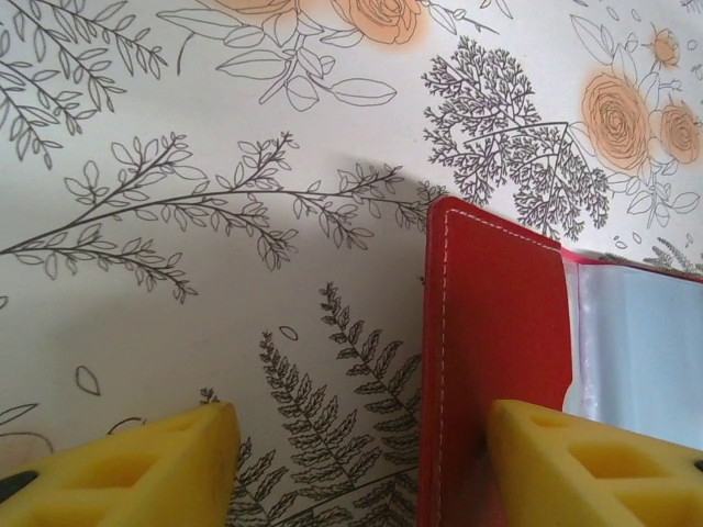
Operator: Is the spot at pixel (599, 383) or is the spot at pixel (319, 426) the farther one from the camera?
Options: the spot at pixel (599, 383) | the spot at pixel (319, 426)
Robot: the spot at pixel (599, 383)
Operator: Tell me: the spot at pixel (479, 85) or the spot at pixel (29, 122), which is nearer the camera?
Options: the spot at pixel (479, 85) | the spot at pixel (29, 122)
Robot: the spot at pixel (29, 122)
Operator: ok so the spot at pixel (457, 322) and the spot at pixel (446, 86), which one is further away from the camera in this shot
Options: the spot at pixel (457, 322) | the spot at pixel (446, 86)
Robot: the spot at pixel (446, 86)
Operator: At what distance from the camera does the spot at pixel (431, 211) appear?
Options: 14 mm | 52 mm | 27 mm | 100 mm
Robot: 100 mm
